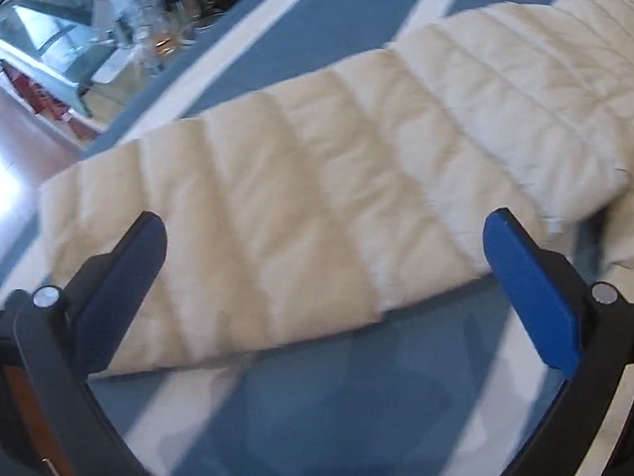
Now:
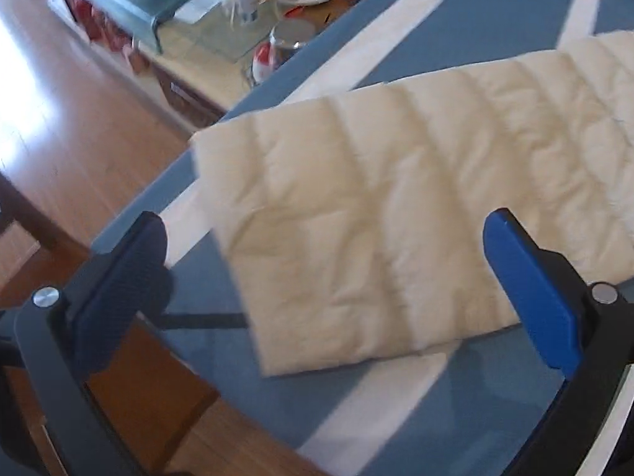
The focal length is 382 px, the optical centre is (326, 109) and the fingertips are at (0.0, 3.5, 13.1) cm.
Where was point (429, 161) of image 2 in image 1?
[203, 185]
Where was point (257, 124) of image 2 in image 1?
[81, 170]
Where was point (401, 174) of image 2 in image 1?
[178, 201]
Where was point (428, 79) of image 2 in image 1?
[226, 106]
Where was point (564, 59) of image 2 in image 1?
[385, 56]
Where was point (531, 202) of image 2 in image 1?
[313, 215]
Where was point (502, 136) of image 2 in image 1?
[289, 150]
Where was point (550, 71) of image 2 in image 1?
[362, 73]
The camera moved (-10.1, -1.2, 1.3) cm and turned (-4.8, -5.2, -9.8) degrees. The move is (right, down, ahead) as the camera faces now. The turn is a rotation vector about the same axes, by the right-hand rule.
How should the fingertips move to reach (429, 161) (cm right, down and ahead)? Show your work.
Same point in image 1: (203, 185)
Lens distortion: small
Without the rotation = (203, 185) rotated by (4.8, 5.2, 9.8) degrees = (233, 133)
Shift in x = 233 - 429 = -196 px
Pixels from centre = 233 - 326 = -93 px
Depth = (focal length * move right - pixels from centre * move ahead) / shift = (382 * (-10.1) - (-93) * 1.3) / (-196) = (-3858.2 - (-120.9)) / (-196) = -3737.3 / (-196) = 19.1 cm
Right of the camera ≈ 5.3 cm
Down from the camera ≈ 2.7 cm
From the fingertips = (right, down, depth) - fingertips = (5.3, 2.7, 19.1) - (0.0, 3.5, 13.1) = (5.3, -0.8, 6.0) cm
If I closed now, would that point be between the fingertips? no
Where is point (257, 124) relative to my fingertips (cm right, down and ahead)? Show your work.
Same point in image 1: (81, 170)
Lens distortion: too large to triangulate
Depth by eye ≈ 20.2 cm
Right of the camera = (x - centre x) * depth / focal length = (257 - 326) * 20.2 / 382 = -3.6 cm
Down from the camera = (y - centre y) * depth / focal length = (124 - 109) * 20.2 / 382 = 0.8 cm
From the fingertips = (right, down, depth) - fingertips = (-3.6, 0.8, 20.2) - (0.0, 3.5, 13.1) = (-3.6, -2.7, 7.1) cm
If I closed now, would that point be between the fingertips? no
